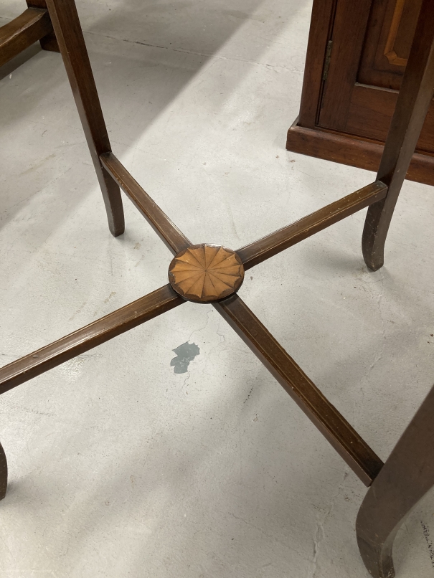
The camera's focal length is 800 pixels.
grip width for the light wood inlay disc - 11.0 centimetres
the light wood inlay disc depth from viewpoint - 117.3 centimetres
